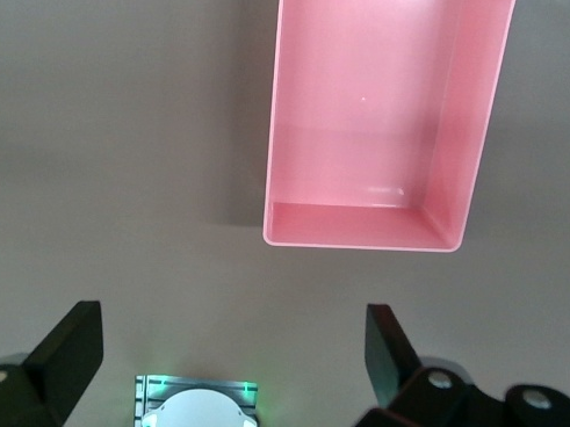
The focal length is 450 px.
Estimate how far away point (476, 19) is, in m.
0.52
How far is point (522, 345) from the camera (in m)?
0.71
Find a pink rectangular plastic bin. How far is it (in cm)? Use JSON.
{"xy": [390, 46], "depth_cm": 56.1}
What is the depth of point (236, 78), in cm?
56.8
